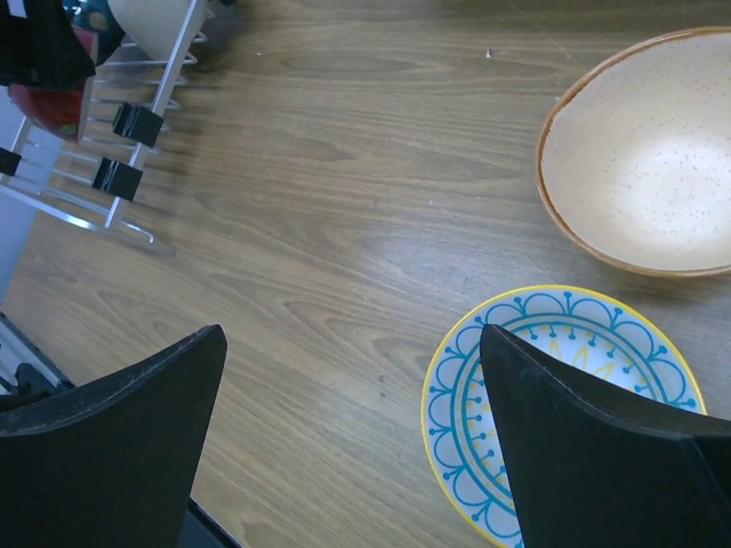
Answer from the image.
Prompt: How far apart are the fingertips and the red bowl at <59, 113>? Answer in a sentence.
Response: I'd put it at 15.9 inches.

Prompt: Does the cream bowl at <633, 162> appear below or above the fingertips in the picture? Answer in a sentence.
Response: The cream bowl at <633, 162> appears above the fingertips in the picture.

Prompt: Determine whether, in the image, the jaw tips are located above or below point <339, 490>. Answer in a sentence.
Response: The jaw tips appear above point <339, 490> in the image.

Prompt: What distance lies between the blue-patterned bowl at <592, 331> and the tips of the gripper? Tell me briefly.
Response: My estimate: 5.5 inches.

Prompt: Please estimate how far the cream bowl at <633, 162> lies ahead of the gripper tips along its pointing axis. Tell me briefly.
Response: Estimated 4.8 inches.

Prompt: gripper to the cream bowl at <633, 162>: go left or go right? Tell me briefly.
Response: Confirmed: right.

